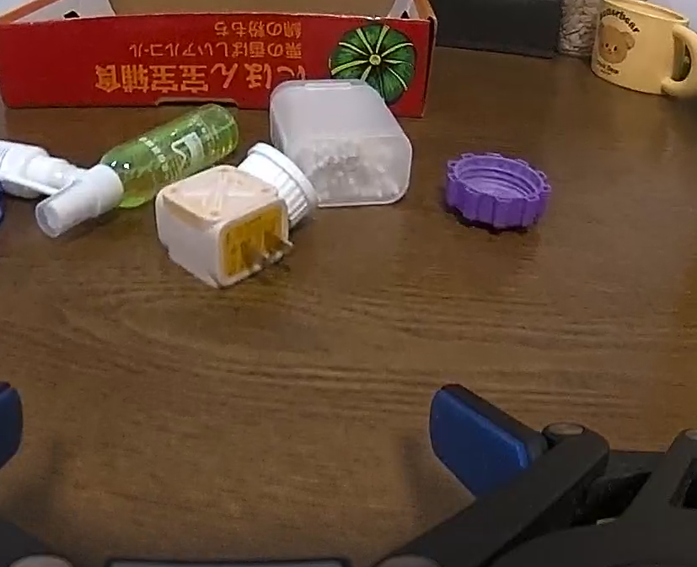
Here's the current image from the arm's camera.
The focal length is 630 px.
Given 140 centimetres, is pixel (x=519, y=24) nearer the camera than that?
yes
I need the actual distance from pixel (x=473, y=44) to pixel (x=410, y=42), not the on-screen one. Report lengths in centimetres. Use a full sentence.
distance from pixel (x=473, y=44) to pixel (x=410, y=42) is roughly 24.8 centimetres
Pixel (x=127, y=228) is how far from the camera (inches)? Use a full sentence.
Pixel (x=127, y=228) is at a depth of 11.4 inches.
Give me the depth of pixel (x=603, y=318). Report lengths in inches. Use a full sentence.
Relative to the camera, pixel (x=603, y=318) sits at a depth of 10.0 inches.
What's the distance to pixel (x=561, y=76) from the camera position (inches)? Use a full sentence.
The depth of pixel (x=561, y=76) is 21.7 inches.
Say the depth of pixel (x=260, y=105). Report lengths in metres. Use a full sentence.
Pixel (x=260, y=105) lies at roughly 0.426 metres from the camera.
